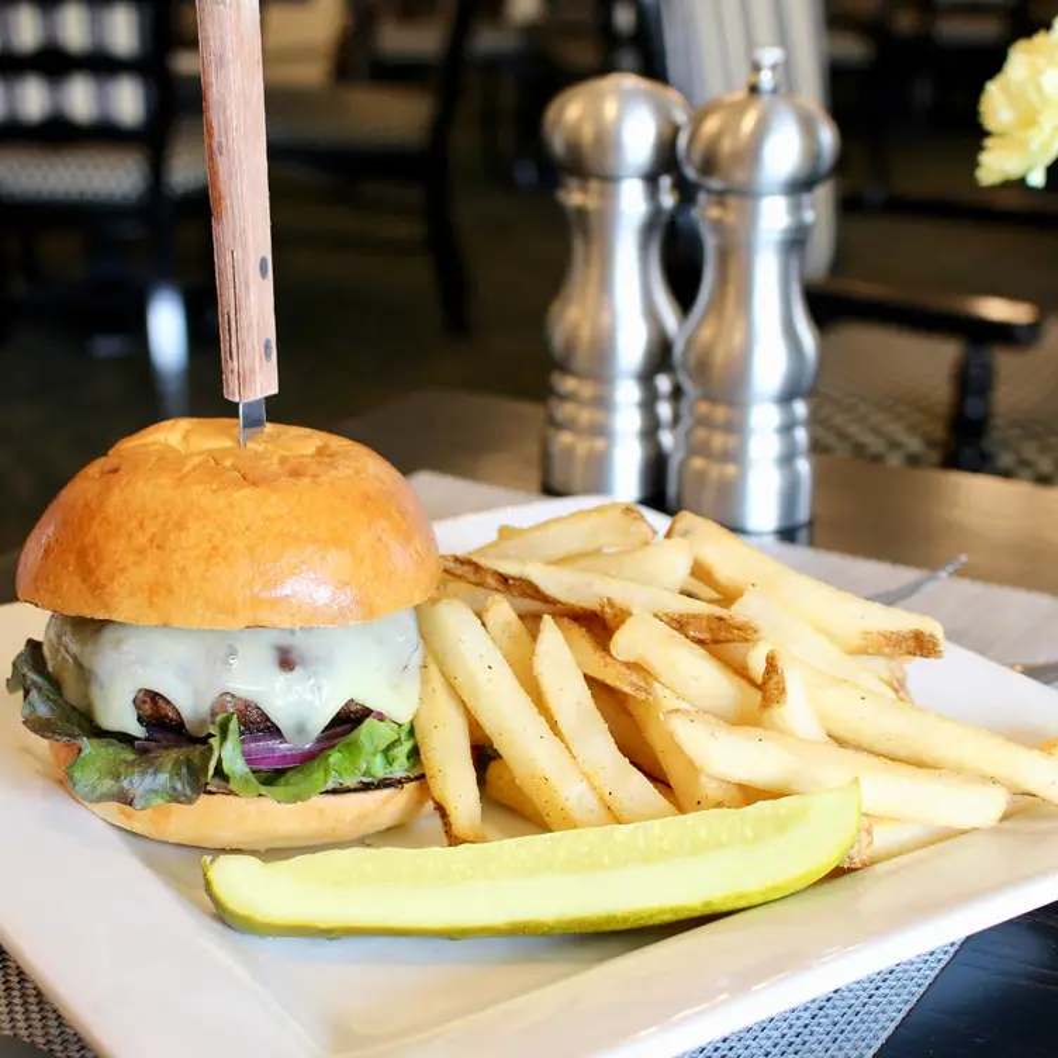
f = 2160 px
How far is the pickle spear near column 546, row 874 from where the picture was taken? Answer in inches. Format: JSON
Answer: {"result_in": 20.1}
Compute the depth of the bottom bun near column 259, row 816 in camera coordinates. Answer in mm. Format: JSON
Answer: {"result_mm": 564}
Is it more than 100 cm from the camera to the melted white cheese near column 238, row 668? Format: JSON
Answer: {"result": false}
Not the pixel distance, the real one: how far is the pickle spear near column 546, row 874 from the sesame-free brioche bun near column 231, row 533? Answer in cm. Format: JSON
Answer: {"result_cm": 12.3}
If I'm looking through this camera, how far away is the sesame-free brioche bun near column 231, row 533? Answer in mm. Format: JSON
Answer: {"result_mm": 557}
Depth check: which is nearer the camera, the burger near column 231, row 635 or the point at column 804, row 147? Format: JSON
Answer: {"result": "burger near column 231, row 635"}
